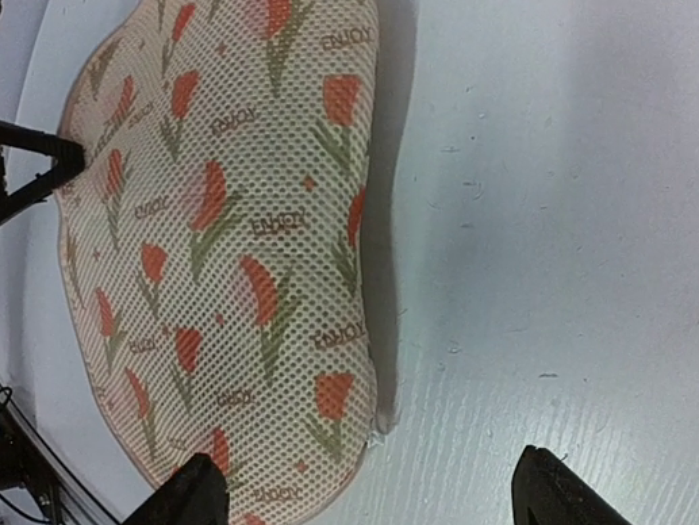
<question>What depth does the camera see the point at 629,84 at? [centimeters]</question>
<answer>roughly 15.5 centimeters</answer>
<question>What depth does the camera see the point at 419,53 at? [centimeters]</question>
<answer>roughly 20.4 centimeters</answer>
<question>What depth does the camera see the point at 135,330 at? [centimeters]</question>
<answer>roughly 21.3 centimeters</answer>
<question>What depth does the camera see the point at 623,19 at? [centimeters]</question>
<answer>roughly 15.4 centimeters</answer>
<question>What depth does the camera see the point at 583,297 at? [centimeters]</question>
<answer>roughly 16.7 centimeters</answer>
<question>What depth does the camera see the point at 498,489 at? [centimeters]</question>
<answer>roughly 18.2 centimeters</answer>
